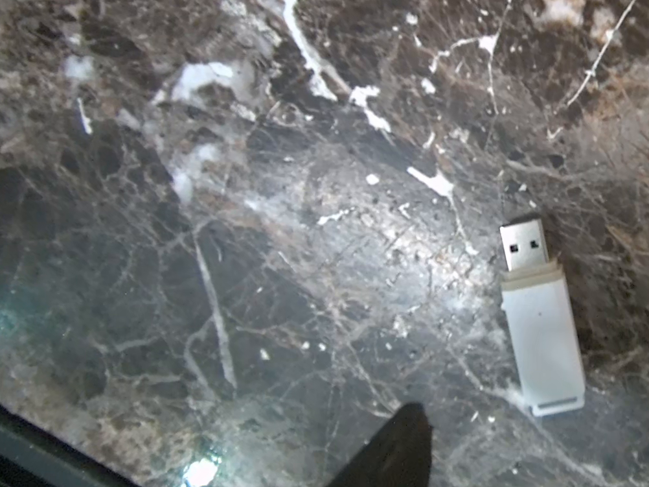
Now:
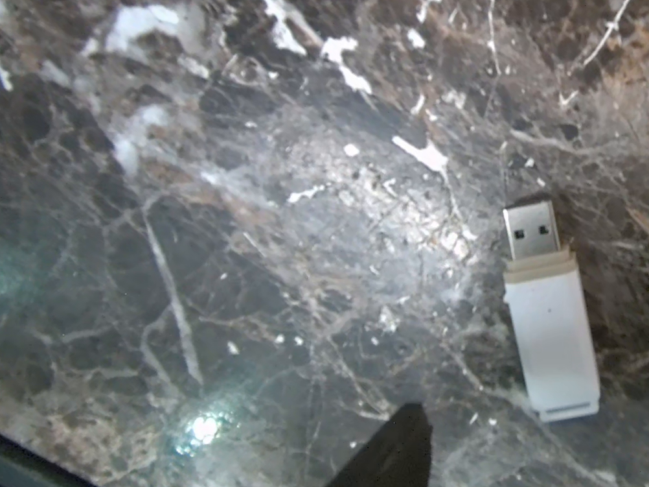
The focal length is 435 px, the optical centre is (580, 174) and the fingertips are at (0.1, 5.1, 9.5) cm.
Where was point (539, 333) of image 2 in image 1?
[531, 336]
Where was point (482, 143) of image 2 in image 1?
[483, 172]
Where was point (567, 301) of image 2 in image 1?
[555, 306]
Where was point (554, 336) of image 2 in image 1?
[544, 338]
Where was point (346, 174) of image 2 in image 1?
[368, 200]
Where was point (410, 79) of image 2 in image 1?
[422, 119]
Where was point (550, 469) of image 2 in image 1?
[543, 463]
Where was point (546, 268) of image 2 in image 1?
[536, 277]
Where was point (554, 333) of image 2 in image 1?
[544, 336]
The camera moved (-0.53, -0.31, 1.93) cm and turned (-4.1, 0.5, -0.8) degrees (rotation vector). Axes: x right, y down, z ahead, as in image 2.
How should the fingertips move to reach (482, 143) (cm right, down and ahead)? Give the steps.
In image 1: (483, 172)
Lens distortion: small
Corrected for the turn = (483, 172) rotated by (4.1, -0.5, 0.8) degrees = (479, 139)
Disparity in y = 139 − 143 = -4 px, too small to triangulate
Estimated depth ≈ 10.8 cm
Right of the camera = (x − centre x) × depth / focal length = (482 − 580) × 10.8 / 435 = -2.4 cm
Down from the camera = (y − centre y) × depth / focal length = (143 − 174) × 10.8 / 435 = -0.8 cm
Offset = (right, down, depth) − fingertips = (-2.4, -0.8, 10.8) − (0.1, 5.1, 9.5) = (-2.5, -5.9, 1.3) cm
If I closed now, would that point be between the fingertips? no
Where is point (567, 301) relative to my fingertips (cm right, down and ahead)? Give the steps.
In image 1: (555, 306)
Lens distortion: small
Corrected for the turn = (555, 306) rotated by (4.1, -0.5, 0.8) degrees = (550, 272)
Disparity in y = 272 − 301 = -29 px
Pixels from centre = 272 − 174 = 98 px
Depth = (focal length × move down − pixels from centre × move ahead) / disparity = (435 × (-0.31) − 98 × 1.93) / (-29) = (-134.85 − 189.14) / (-29) = -323.99 / (-29) = 11.2 cm
Right of the camera ≈ -0.4 cm
Down from the camera ≈ 3.0 cm
Offset = (right, down, depth) − fingertips = (-0.4, 3.0, 11.2) − (0.1, 5.1, 9.5) = (-0.5, -2.1, 1.7) cm
If I closed now, would that point be between the fingertips? no
